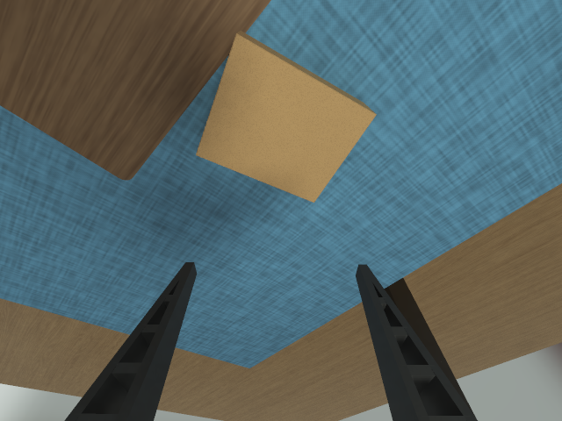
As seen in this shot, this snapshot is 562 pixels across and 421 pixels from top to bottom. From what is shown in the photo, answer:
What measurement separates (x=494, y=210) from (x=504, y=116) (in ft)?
0.529

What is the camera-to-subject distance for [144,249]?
42.3 centimetres

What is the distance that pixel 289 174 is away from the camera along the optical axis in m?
0.298

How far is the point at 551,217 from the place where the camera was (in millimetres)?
1690

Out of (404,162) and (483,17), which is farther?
(404,162)

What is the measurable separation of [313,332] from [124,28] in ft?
8.693

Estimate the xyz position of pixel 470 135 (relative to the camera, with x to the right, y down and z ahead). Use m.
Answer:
(0.242, -0.096, 0.328)

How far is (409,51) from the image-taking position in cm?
26.7

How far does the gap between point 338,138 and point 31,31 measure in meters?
0.313

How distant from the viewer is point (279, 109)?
0.827 ft

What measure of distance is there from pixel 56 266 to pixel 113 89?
344 millimetres

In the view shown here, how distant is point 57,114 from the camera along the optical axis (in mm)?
289

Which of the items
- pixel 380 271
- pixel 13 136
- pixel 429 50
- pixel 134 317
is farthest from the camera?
pixel 134 317

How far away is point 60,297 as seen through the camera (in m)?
0.490

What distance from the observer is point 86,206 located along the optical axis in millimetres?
366

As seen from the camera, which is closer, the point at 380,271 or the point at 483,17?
the point at 483,17

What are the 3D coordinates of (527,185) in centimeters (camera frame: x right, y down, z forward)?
(36.5, -3.7, 38.1)
